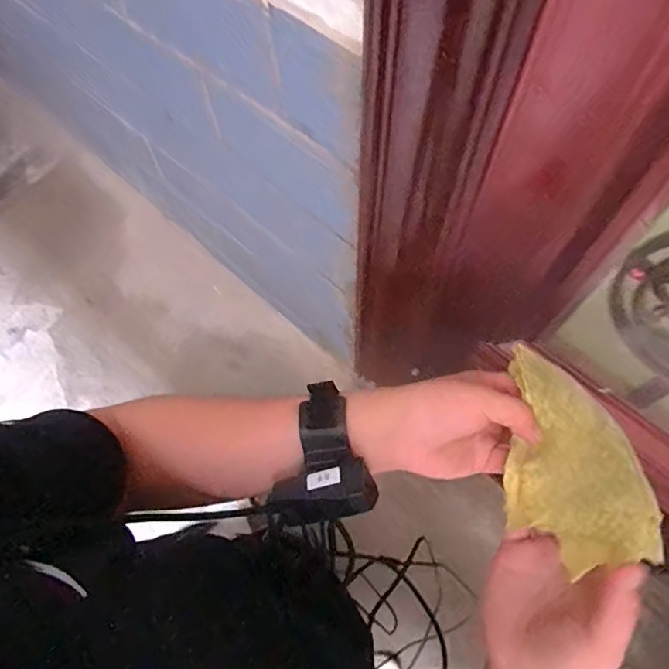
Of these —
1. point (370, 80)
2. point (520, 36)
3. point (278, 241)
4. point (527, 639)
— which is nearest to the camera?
point (527, 639)

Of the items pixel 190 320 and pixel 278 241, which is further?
pixel 278 241

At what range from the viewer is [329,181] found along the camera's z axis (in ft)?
6.02

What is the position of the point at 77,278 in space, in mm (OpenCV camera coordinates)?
(-1023, -225, 2031)

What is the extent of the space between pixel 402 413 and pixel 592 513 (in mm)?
141

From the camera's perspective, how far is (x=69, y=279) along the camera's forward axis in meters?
2.03

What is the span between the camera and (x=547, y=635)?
332 millimetres

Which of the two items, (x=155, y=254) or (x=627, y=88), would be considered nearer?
(x=627, y=88)

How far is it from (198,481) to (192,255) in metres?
1.61

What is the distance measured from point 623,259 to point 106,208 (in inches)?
77.08

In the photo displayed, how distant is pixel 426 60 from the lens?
530 millimetres

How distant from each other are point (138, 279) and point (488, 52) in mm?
1741

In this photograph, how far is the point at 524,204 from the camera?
2.034 feet

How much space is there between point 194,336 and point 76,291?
597 millimetres

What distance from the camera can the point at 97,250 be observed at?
203.7 cm

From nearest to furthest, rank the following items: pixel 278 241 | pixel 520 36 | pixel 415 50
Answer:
1. pixel 520 36
2. pixel 415 50
3. pixel 278 241

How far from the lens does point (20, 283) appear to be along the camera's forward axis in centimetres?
204.3

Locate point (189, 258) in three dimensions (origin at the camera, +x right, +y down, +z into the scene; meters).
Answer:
(-0.542, -0.284, 1.910)

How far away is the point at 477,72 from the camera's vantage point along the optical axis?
516 mm

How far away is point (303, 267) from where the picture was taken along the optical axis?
2080mm

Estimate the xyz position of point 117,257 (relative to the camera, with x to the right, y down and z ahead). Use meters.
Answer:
(-0.861, -0.306, 2.017)

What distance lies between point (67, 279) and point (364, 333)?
146.7 cm

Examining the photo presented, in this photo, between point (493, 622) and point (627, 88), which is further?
point (627, 88)
